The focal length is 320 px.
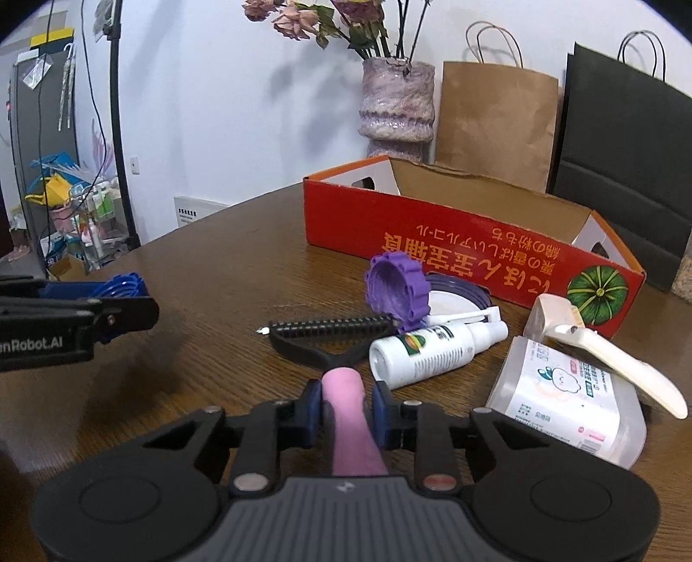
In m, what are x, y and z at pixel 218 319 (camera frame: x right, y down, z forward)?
(-0.096, 0.005, 0.225)

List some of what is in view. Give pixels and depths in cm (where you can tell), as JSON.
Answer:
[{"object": "purple cap", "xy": [396, 290], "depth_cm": 19.9}, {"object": "clear wipes tub", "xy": [567, 411]}, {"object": "open red cardboard box", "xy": [389, 225], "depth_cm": 27.3}, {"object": "white spray bottle", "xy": [433, 350], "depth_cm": 17.0}, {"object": "black pet comb", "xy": [329, 327], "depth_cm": 19.4}]

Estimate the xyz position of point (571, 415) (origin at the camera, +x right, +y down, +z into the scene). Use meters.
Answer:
(0.096, 0.044, 0.107)

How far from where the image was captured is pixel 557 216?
0.371 meters

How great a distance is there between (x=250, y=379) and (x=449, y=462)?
142 millimetres

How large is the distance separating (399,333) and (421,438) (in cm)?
12.3

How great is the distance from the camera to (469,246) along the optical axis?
24.8 centimetres

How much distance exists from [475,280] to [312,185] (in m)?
0.172

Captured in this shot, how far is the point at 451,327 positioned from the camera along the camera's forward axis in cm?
18.4

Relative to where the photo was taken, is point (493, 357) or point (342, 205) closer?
point (493, 357)

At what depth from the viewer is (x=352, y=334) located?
19.6 centimetres

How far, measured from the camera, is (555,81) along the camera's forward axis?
12.82 inches

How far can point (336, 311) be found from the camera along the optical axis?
23.8 cm

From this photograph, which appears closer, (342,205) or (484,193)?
(342,205)

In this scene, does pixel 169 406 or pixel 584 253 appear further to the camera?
pixel 584 253

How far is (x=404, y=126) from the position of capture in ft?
1.464

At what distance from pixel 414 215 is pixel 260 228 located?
0.198 meters

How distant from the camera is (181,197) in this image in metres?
1.036
